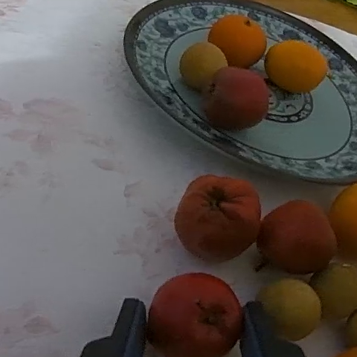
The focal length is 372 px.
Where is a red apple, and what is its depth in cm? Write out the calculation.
Position in the image: (195, 316)
Opposite edges: (148, 319), (241, 319)
Span in the image = 241 − 148 = 93 px
Physical span ≈ 2.8 cm
Distance = focal length × physical span ÷ span in the image = 372 × 2.8 ÷ 93 = 11.2 cm
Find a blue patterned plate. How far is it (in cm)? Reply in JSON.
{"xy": [349, 141], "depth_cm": 20.3}
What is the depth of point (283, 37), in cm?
25.0
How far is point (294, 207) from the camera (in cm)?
13.6
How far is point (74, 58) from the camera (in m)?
0.194
